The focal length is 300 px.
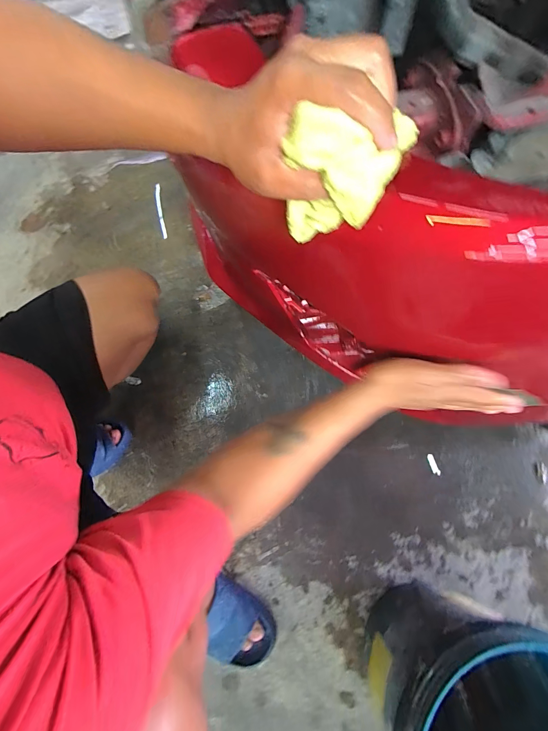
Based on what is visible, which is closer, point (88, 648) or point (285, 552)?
point (88, 648)

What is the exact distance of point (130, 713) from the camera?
18.0 centimetres

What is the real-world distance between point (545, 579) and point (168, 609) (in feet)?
2.66

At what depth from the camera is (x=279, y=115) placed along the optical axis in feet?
0.67

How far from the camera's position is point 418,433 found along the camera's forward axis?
0.75 m

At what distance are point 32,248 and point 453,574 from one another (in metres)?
1.55

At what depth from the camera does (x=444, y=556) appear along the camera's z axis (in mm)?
665

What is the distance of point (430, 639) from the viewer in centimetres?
41.5

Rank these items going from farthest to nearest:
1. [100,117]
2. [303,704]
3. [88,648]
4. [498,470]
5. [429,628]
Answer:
[498,470], [303,704], [429,628], [100,117], [88,648]

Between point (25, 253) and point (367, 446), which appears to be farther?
point (25, 253)

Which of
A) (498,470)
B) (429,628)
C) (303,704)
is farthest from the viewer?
(498,470)

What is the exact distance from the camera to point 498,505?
2.250ft

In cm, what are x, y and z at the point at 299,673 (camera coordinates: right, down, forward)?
(5.1, 61.7, 60.5)

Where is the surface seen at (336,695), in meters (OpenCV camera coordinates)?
(0.122, 0.648, 0.593)

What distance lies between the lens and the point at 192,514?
295mm

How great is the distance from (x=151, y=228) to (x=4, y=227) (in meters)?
0.54

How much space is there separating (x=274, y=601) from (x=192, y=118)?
801mm

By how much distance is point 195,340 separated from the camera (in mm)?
866

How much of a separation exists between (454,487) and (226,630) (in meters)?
0.57

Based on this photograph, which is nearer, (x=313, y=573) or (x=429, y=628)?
(x=429, y=628)

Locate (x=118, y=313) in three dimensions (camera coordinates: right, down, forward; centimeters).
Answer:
(-28.4, -9.6, 55.2)

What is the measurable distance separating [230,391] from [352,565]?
48.9 centimetres

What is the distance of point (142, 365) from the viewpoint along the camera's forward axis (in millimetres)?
845
